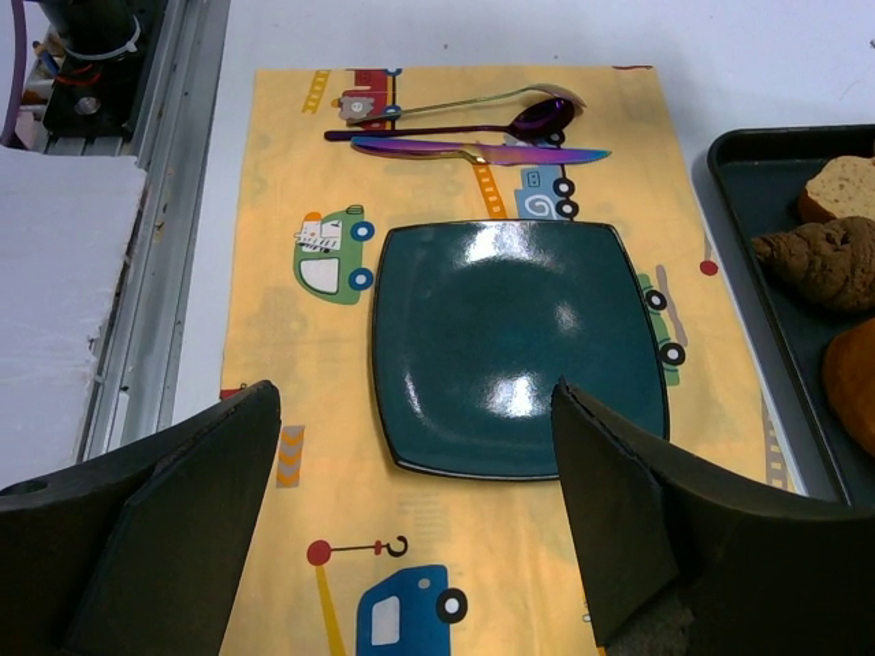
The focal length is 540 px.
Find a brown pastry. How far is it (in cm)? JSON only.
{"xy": [822, 258], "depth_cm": 36.7}
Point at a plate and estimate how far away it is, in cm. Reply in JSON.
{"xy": [494, 308], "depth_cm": 36.3}
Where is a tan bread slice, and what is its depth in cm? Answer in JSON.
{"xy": [840, 192], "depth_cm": 41.1}
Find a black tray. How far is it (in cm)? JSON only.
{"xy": [760, 167], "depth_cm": 45.1}
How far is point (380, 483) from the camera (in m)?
0.325
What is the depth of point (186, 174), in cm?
43.1
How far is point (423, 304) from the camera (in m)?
0.359
